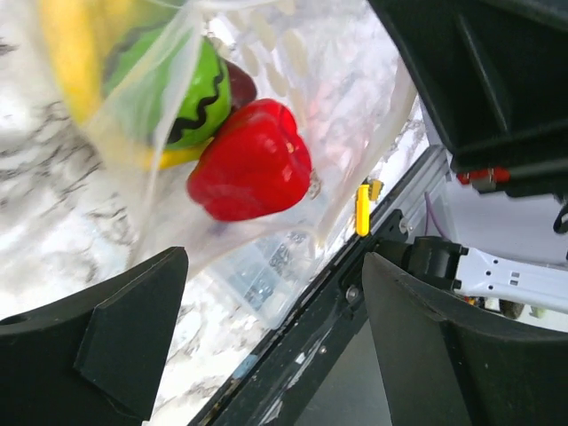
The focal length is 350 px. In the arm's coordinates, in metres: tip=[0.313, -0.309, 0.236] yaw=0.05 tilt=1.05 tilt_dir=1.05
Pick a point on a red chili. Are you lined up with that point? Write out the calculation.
Red chili: at (251, 173)
Spot straight below the gripper: (111, 228)
Error right in the picture ~ 0.038 m
Error up in the picture ~ 0.042 m
Picture right, in the arm's axes = (cos(yaw), sin(yaw)) = (cos(0.05), sin(0.05)) = (0.999, 0.050)
Picture up, in the arm's axes = (-sin(yaw), cos(yaw)) = (-0.050, 0.999)
Move = error right * picture right + error up * picture up = 0.038 * (0.999, 0.050) + 0.042 * (-0.050, 0.999) = (0.036, 0.044) m
New position = tip + move = (0.313, -0.309) + (0.036, 0.044) = (0.349, -0.265) m
Length of the move = sqrt(0.036**2 + 0.044**2) = 0.057 m
Lined up (within 0.02 m)? 0.057 >= 0.02, so no
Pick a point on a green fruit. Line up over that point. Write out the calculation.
Green fruit: at (206, 106)
Spot straight below the gripper: (111, 228)
Error right in the picture ~ 0.015 m
Error up in the picture ~ 0.082 m
Picture right, in the arm's axes = (cos(yaw), sin(yaw)) = (cos(0.05), sin(0.05)) = (0.999, 0.050)
Picture up, in the arm's axes = (-sin(yaw), cos(yaw)) = (-0.050, 0.999)
Move = error right * picture right + error up * picture up = 0.015 * (0.999, 0.050) + 0.082 * (-0.050, 0.999) = (0.011, 0.083) m
New position = tip + move = (0.313, -0.309) + (0.011, 0.083) = (0.324, -0.226) m
Length of the move = sqrt(0.011**2 + 0.083**2) = 0.084 m
Lined up before the move (within 0.02 m)? 0.084 >= 0.02, so no
